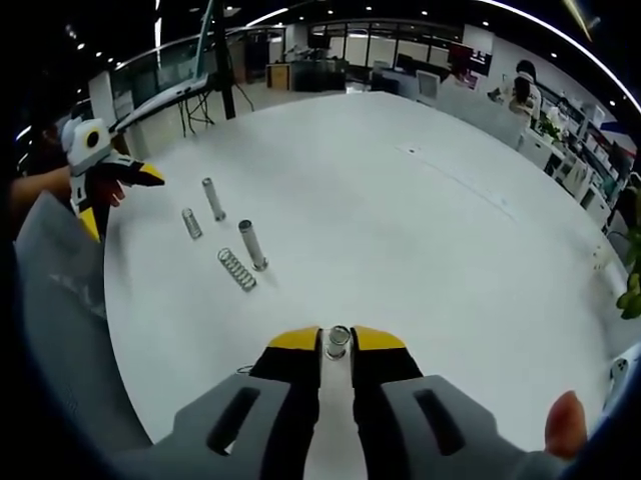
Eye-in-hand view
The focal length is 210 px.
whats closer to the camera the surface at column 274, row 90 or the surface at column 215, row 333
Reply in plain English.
The surface at column 215, row 333 is closer to the camera.

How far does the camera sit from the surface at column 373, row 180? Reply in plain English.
About 309 millimetres.

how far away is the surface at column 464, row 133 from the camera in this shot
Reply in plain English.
The depth is 569 millimetres.

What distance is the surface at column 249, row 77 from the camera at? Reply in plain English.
I'd say 3925 millimetres.

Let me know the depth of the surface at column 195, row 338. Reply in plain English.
It's about 147 millimetres away.

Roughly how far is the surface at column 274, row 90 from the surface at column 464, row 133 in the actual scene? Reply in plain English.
Looks like 5093 millimetres.

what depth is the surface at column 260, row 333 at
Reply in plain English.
Approximately 159 millimetres.

